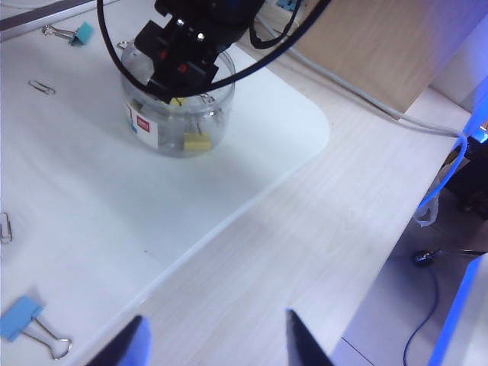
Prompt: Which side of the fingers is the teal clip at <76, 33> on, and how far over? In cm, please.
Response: Left 17.9 cm

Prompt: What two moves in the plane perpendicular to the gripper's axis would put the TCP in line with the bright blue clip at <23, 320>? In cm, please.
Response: Left 14.2 cm; down 11.0 cm

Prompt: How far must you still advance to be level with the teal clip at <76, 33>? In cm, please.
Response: 33.5 cm

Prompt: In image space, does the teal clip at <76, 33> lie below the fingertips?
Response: No

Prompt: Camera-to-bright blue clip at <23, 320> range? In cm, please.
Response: 22.9 cm

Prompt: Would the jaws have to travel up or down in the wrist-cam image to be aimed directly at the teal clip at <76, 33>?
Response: Up

